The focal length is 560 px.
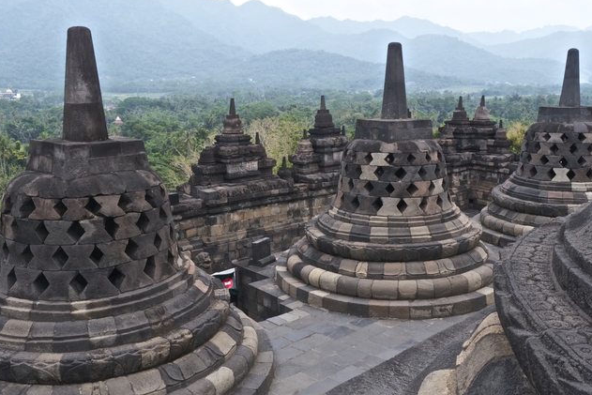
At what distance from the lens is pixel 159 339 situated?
4.86 meters

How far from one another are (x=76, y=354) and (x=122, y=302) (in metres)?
0.51

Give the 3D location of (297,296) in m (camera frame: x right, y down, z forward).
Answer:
(0.03, 1.41, 8.13)

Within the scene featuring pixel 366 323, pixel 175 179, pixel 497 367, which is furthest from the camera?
pixel 175 179

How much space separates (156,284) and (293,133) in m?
45.0

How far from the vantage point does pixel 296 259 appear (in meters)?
8.65

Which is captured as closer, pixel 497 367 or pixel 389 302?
pixel 497 367

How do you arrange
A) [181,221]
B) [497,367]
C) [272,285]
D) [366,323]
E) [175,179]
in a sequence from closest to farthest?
1. [497,367]
2. [366,323]
3. [272,285]
4. [181,221]
5. [175,179]

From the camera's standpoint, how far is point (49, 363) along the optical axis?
14.9ft

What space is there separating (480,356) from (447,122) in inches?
745

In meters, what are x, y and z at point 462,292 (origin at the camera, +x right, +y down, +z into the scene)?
(2.29, 1.30, 7.70)

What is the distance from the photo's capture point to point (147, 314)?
16.1 ft

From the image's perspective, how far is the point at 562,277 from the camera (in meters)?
2.84

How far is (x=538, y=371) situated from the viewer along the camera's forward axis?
7.69 feet

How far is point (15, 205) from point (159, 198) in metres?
1.16

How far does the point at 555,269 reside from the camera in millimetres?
2995

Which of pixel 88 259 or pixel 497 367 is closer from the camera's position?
pixel 497 367

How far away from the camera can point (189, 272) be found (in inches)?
216

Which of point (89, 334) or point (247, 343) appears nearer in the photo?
point (89, 334)

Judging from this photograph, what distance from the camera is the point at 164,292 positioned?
506 centimetres

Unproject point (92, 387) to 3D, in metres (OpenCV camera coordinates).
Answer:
(-1.60, 1.49, 4.59)

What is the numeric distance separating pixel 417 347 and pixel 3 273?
422cm

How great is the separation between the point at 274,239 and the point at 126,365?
10.2 metres
